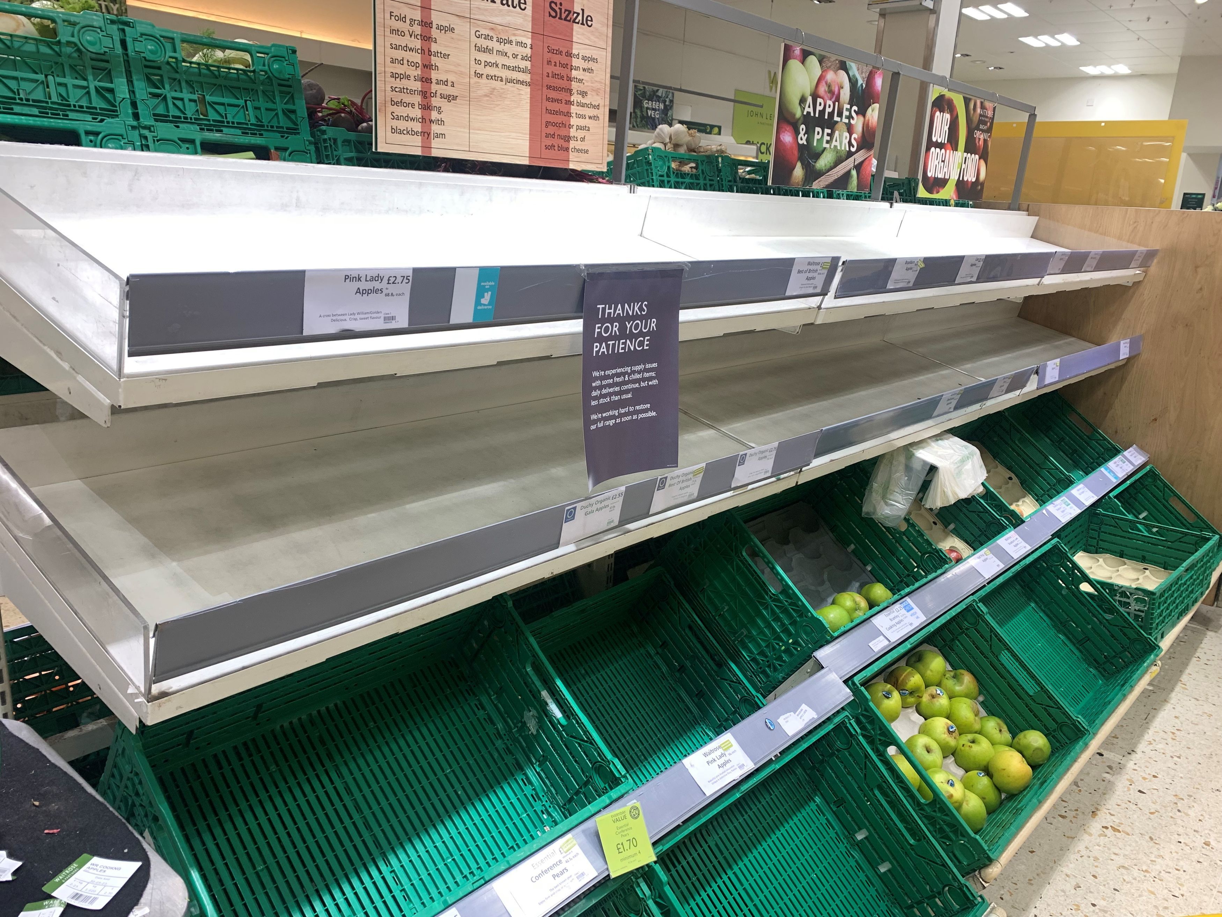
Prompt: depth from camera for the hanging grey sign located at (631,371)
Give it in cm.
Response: 140.1 cm

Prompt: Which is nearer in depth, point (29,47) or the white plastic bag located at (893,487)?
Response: point (29,47)

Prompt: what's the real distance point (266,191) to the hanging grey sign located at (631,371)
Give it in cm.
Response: 56.5 cm

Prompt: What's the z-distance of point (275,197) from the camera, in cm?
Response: 138.0 cm

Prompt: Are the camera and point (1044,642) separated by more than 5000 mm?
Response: no

